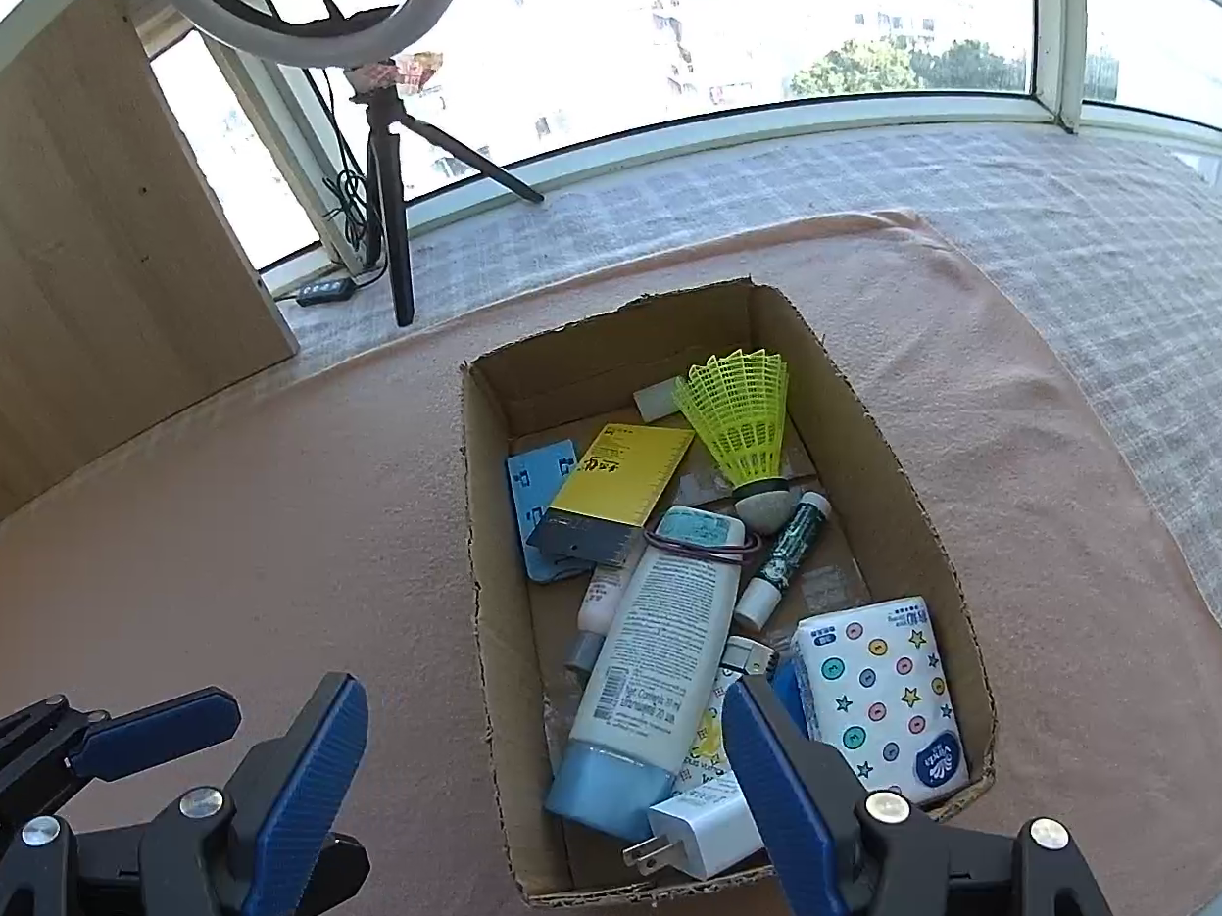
Question: If the dotted tissue pack and the white lotion bottle at (650, 686) swapped places, would the dotted tissue pack end up farther right in the picture?
Answer: no

Question: In this frame rotated by 180 degrees, is the white lotion bottle at (650, 686) to the left or right of the dotted tissue pack?
Answer: right

Question: If a loop walks image rows from top to bottom, which of the yellow shuttlecock or the dotted tissue pack does it hit first?
Answer: the yellow shuttlecock

Question: If your eyes travel down the frame, which of the white charger or the yellow shuttlecock is the final one they meet?
Answer: the white charger

Question: If the yellow shuttlecock were put where the white charger is and the white charger where the yellow shuttlecock is, would the white charger be moving toward the camera?
Answer: no

